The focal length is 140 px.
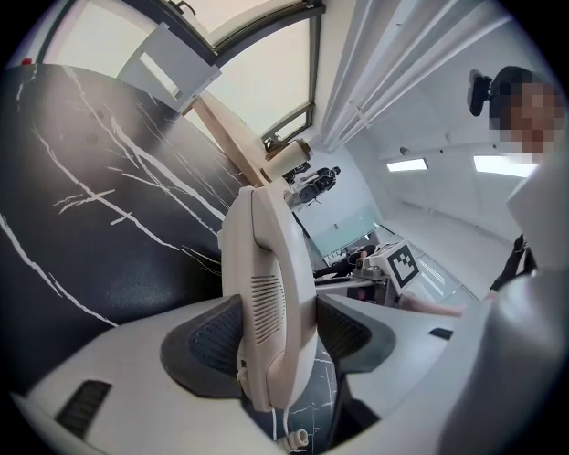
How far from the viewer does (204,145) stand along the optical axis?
0.887 ft

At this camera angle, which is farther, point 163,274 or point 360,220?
point 360,220

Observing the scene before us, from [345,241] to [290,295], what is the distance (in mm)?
4547

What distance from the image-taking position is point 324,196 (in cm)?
392.0

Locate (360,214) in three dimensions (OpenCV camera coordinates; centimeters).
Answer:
(231.4, -40.6, 391.4)

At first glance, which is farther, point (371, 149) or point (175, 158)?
point (371, 149)

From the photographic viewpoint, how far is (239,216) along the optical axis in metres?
0.11

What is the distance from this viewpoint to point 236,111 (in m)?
1.18

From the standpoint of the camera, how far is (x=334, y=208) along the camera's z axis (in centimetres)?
397.8

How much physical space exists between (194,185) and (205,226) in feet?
0.24

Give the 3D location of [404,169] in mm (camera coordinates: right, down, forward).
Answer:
(2402, -1163, 2156)

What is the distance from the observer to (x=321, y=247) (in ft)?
14.25

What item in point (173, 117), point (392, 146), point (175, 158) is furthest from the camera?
point (392, 146)

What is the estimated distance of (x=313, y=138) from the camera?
2.95 m

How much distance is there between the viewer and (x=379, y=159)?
11.007 ft

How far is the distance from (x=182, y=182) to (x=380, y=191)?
4.72 m

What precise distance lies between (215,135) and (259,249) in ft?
1.60

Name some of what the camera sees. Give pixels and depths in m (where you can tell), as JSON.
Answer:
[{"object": "handset", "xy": [301, 291], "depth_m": 0.091}, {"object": "coiled cord", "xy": [297, 439]}]
